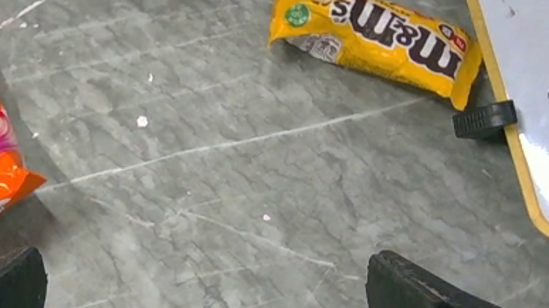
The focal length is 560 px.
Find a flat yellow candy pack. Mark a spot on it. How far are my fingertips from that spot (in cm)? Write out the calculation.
Where the fingertips would meet: at (214, 256), depth ≈ 14.9 cm
Flat yellow candy pack: at (375, 37), depth ≈ 31.2 cm
Forward = object depth - fingertip depth = 31.2 - 14.9 = 16.3 cm
Right of the fingertips ≈ 8.7 cm
Down from the fingertips ≈ -10.4 cm
Distance = √(forward² + right² + down²) = √(16.3² + 8.7² + (-10.4)²) = 21.2 cm
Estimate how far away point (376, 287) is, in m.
0.14
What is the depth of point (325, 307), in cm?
30.6
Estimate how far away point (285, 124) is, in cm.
33.7
